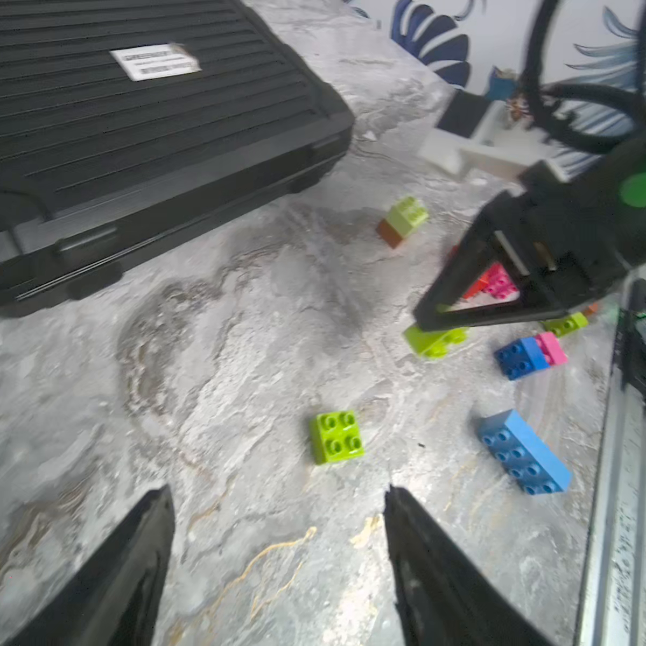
<question>If x increases rightward in the image, is the image x of the lime green lego brick seen at x=332, y=427 minus the image x of the long blue lego brick seen at x=522, y=451 positive or negative?</question>
<answer>negative</answer>
<question>A list of the two items meant to run from left to right was accidentally written right to left. Which item heads that mistaken list, the lime green lego brick seen at x=332, y=427 or the long blue lego brick seen at x=522, y=451?</question>
<answer>the long blue lego brick</answer>
<question>Which way should I slide the crop box to centre the black plastic case seen at x=63, y=169, right or left?</question>
<answer>left</answer>
